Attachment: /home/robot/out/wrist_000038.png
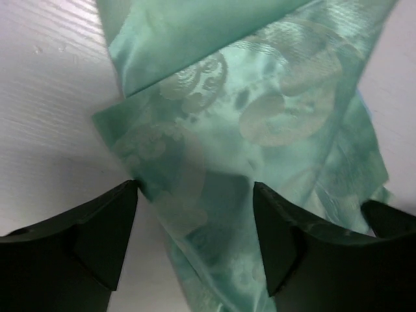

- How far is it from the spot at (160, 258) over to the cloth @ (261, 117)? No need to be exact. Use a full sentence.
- The real-world distance between the spot at (160, 258) and the cloth @ (261, 117) is approximately 5 in.
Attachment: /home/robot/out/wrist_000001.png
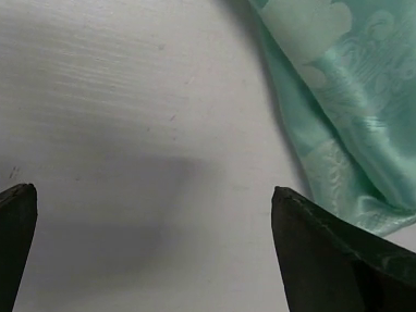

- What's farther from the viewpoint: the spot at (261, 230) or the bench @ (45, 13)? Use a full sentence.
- Of the spot at (261, 230) and the bench @ (45, 13), the one farther from the camera is the spot at (261, 230).
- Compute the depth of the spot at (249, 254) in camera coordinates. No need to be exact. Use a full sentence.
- The spot at (249, 254) sits 9 in from the camera.
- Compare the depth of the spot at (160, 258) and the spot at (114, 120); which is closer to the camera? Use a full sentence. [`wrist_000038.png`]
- Between the spot at (160, 258) and the spot at (114, 120), the one more in the foreground is the spot at (114, 120).
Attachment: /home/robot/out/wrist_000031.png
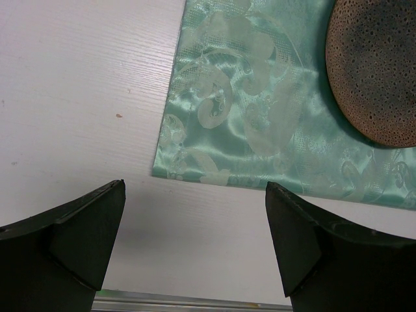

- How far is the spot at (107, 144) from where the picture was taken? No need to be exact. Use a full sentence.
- Along the camera's viewing axis, the spot at (107, 144) is 11 in out.
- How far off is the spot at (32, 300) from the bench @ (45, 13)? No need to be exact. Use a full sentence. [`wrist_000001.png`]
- The distance from the bench @ (45, 13) to the spot at (32, 300) is 5 in.
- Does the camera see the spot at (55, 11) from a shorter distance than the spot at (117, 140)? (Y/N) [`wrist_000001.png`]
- Y
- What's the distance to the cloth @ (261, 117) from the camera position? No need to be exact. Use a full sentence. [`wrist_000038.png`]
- The depth of the cloth @ (261, 117) is 6 in.
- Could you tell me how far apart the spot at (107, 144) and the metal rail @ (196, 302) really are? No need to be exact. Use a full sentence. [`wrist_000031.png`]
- Measured point to point, the spot at (107, 144) and the metal rail @ (196, 302) are 9 in apart.
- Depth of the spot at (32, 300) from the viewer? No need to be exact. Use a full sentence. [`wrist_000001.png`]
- The spot at (32, 300) has a depth from the camera of 7 in.
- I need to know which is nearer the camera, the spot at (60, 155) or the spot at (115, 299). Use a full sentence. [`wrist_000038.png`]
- Measured from the camera, the closer of the spot at (60, 155) and the spot at (115, 299) is the spot at (60, 155).
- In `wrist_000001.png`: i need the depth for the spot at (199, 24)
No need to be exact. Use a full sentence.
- The picture puts the spot at (199, 24) at a depth of 7 in.
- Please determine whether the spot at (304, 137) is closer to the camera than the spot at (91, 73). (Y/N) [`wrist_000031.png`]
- N
